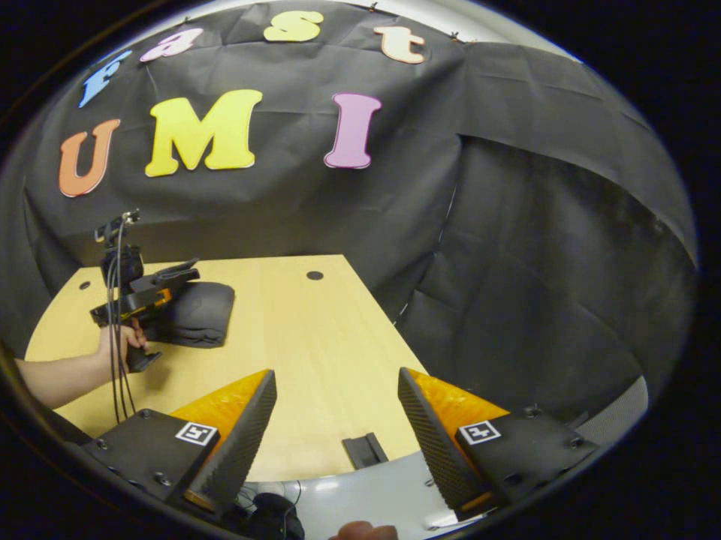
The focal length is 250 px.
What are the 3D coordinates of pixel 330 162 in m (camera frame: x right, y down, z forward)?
(-0.088, -0.386, 0.681)

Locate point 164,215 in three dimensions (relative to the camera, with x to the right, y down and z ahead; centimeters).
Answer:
(-61.2, -20.5, 54.8)

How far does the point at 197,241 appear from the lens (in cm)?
66.0

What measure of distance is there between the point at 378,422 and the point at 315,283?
48.6 centimetres

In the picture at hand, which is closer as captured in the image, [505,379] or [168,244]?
[168,244]

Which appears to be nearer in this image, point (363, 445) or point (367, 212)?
point (363, 445)

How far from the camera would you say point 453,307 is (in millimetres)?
950

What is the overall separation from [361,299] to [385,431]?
0.42 metres

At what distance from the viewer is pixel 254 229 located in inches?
28.37

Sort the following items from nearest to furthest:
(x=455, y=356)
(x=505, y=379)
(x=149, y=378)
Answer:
1. (x=149, y=378)
2. (x=505, y=379)
3. (x=455, y=356)

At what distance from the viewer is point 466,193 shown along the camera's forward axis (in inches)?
32.09

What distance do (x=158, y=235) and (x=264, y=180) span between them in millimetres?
421

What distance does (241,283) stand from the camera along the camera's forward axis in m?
0.65

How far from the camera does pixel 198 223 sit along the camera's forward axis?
24.40 inches

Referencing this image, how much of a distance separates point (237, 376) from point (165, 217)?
1.975ft

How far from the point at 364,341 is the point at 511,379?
2.311 ft

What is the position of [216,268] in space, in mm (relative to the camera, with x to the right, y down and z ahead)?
(-477, -10, 695)

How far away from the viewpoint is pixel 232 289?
0.58 meters

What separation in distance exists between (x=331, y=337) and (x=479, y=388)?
78.7 cm

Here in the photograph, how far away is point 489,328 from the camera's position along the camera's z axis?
815mm

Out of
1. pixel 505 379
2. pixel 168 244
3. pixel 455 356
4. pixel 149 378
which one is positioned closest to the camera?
pixel 149 378

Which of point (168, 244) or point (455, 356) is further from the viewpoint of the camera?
point (455, 356)

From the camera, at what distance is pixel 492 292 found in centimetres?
79.7
